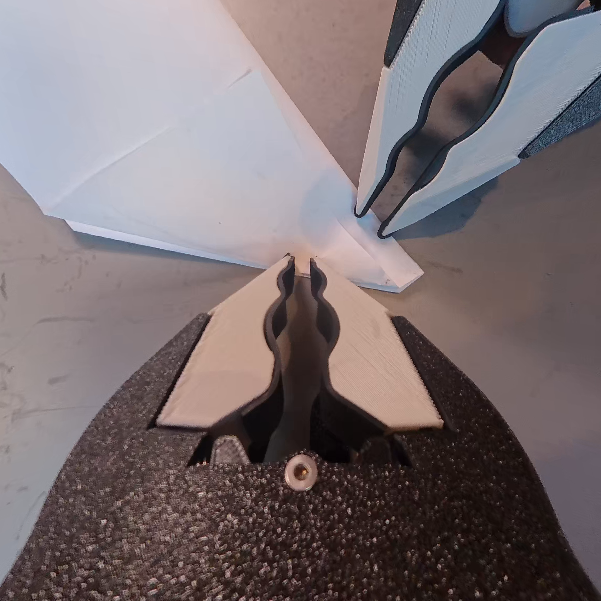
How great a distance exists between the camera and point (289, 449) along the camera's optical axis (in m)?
0.138

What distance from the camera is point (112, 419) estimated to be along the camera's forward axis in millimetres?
67

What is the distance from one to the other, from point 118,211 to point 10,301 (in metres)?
0.069

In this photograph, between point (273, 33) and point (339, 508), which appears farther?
point (273, 33)

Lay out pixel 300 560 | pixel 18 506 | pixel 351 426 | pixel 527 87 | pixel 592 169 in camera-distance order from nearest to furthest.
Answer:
1. pixel 300 560
2. pixel 351 426
3. pixel 527 87
4. pixel 18 506
5. pixel 592 169

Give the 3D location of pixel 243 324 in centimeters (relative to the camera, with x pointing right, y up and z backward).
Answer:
(-1.8, -0.8, -9.4)

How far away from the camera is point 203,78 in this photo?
0.119 metres

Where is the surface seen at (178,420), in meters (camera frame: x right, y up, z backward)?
(-0.028, -0.027, -0.066)

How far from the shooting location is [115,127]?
119 millimetres

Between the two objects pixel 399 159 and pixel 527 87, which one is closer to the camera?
pixel 527 87

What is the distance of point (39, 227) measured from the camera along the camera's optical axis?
15.6 cm

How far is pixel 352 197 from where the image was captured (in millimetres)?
161

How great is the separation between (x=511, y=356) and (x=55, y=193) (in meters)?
0.258

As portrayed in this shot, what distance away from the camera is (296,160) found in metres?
0.163

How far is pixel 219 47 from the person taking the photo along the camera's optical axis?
0.391 ft

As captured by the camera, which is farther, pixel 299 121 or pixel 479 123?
pixel 299 121

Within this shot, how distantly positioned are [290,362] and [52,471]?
0.119 meters

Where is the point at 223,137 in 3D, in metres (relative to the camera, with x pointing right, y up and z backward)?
(-0.044, 0.095, -0.164)

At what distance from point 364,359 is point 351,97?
172 millimetres

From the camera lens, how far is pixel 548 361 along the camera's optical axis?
14.6 cm

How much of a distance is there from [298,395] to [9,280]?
161 millimetres

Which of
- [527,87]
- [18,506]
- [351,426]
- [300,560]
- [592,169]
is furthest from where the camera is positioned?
[592,169]

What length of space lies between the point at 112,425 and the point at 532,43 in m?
0.168
